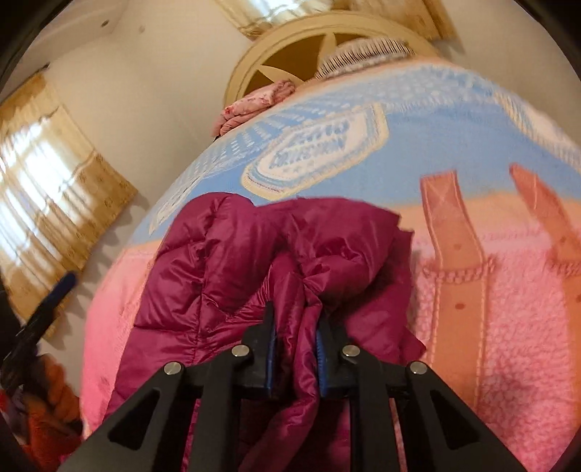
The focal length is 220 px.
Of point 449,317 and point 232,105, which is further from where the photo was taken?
point 232,105

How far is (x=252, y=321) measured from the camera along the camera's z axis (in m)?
0.116

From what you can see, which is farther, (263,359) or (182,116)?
(182,116)

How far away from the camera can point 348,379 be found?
64 millimetres

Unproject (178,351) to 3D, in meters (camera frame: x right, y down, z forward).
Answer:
(-0.068, 0.069, 0.110)

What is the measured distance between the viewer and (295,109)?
2.589ft

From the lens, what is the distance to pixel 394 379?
62mm

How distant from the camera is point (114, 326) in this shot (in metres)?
0.376

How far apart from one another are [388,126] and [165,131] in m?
2.284

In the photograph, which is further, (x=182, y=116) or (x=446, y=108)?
(x=182, y=116)

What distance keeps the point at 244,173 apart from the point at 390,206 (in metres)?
0.391

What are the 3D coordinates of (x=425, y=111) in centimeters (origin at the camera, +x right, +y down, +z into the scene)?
(25.5, -24.2, 31.9)

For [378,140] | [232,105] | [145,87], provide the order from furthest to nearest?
1. [145,87]
2. [232,105]
3. [378,140]

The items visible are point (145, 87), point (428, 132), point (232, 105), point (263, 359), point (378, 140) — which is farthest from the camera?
point (145, 87)

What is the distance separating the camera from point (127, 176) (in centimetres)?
151.8

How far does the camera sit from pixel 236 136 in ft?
3.235

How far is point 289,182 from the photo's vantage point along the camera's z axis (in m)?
0.371

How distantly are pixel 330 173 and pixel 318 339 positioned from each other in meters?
0.281

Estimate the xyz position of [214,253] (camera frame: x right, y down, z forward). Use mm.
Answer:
(-48, 11, 136)

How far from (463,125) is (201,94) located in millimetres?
2239

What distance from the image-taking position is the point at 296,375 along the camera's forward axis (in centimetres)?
8.4

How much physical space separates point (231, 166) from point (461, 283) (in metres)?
0.637

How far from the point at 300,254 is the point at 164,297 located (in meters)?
0.097
